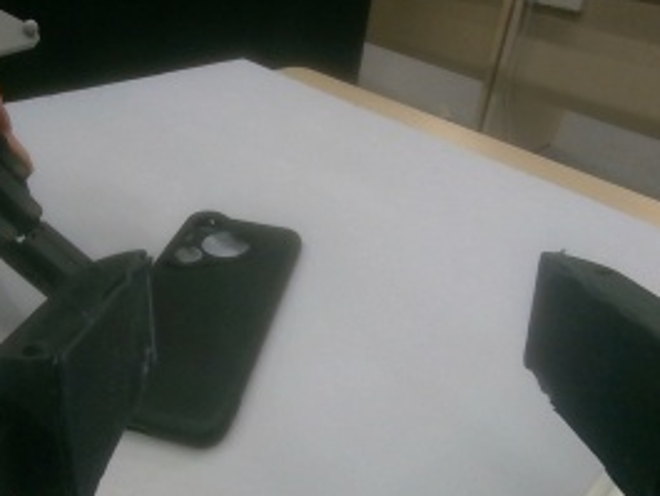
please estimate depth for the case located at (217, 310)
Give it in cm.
about 27.7 cm

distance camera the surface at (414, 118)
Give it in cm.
about 61.2 cm

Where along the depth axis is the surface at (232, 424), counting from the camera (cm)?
about 23.5 cm

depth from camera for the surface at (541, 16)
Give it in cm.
about 164.1 cm

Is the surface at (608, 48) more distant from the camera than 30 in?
yes

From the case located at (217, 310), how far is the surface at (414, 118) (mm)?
about 408 mm

